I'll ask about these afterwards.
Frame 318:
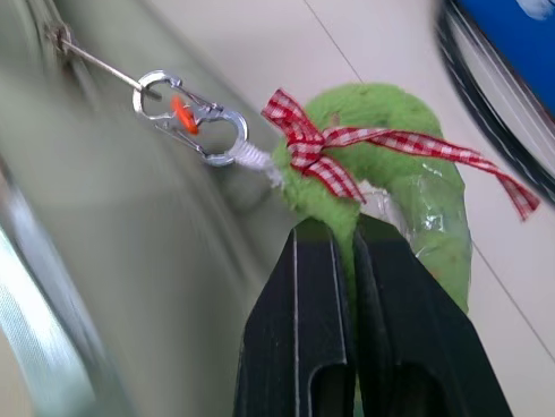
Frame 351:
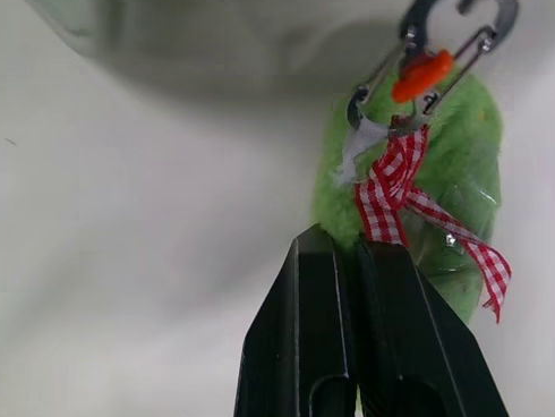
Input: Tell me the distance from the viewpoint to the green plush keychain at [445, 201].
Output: 98 mm
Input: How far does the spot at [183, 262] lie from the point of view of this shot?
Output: 104 mm
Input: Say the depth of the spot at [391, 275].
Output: 71 mm
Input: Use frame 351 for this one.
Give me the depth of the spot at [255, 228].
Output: 104 mm
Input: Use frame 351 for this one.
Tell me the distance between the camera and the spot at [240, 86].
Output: 99 mm
